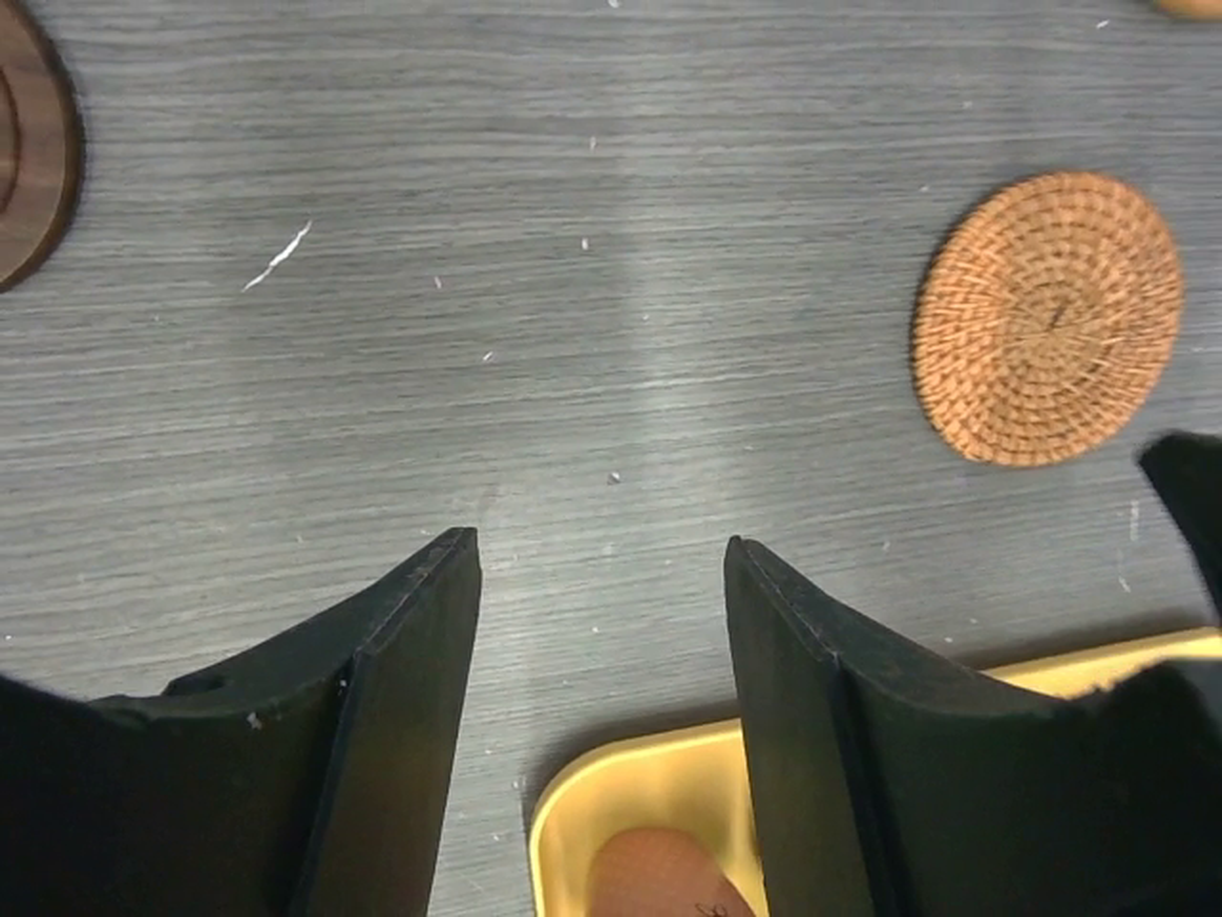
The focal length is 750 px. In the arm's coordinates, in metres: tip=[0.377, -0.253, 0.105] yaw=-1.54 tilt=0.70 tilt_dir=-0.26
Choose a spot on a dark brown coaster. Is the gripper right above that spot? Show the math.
Dark brown coaster: pixel (29, 144)
Going straight down, the gripper lands at: (539, 458)
Error right in the picture ≈ -0.122 m
Error up in the picture ≈ 0.083 m
Picture right, in the arm's axes = (cos(yaw), sin(yaw)) = (cos(-1.54), sin(-1.54)) = (0.031, -1.000)
Picture up, in the arm's axes = (-sin(yaw), cos(yaw)) = (1.000, 0.031)
Move = error right × picture right + error up × picture up = -0.122 × (0.031, -1.000) + 0.083 × (1.000, 0.031) = (0.079, 0.125) m
New position = tip + move = (0.377, -0.253) + (0.079, 0.125) = (0.456, -0.128) m
Length of the move = √(0.079² + 0.125²) = 0.148 m
Lined up (within 0.02 m)? 0.148 ≥ 0.02, so no
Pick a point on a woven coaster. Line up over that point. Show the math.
Woven coaster: pixel (1047, 319)
Going straight down, the gripper lands at: (539, 458)
Error right in the picture ≈ 0.169 m
Error up in the picture ≈ 0.043 m
Picture right, in the arm's axes = (cos(yaw), sin(yaw)) = (cos(-1.54), sin(-1.54)) = (0.031, -1.000)
Picture up, in the arm's axes = (-sin(yaw), cos(yaw)) = (1.000, 0.031)
Move = error right × picture right + error up × picture up = 0.169 × (0.031, -1.000) + 0.043 × (1.000, 0.031) = (0.048, -0.168) m
New position = tip + move = (0.377, -0.253) + (0.048, -0.168) = (0.425, -0.421) m
Length of the move = √(0.048² + (-0.168)²) = 0.175 m
Lined up before the move (within 0.02 m)? 0.175 ≥ 0.02, so no
